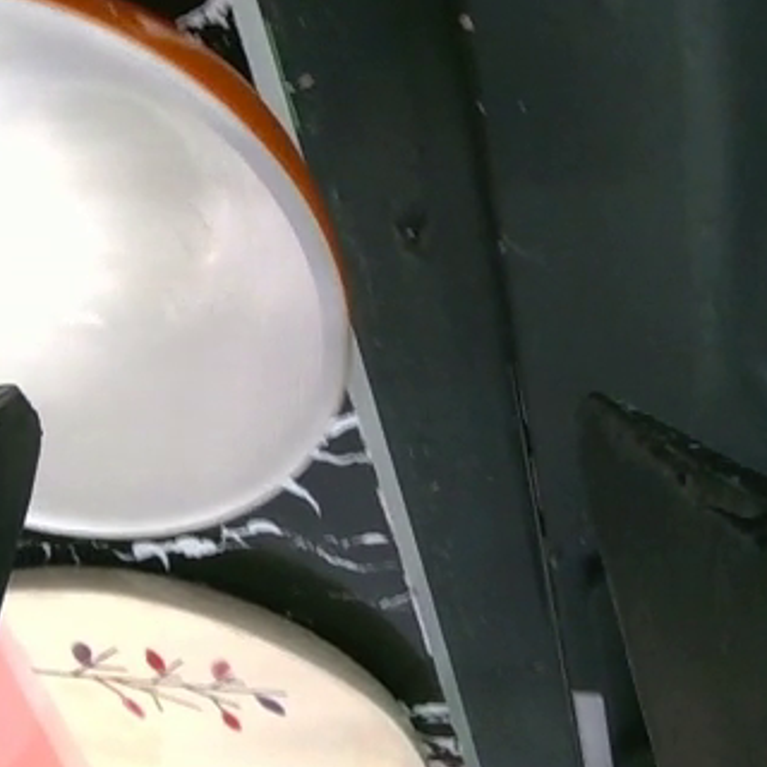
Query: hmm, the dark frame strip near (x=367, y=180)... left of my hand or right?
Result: right
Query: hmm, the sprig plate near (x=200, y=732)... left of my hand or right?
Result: left
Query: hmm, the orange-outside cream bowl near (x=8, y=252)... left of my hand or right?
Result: left
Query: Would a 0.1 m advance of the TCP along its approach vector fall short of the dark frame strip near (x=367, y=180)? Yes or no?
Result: no
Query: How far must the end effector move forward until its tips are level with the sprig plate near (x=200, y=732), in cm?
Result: around 1.4 cm
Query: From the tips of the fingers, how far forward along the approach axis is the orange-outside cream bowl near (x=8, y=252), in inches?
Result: around 1.9 in
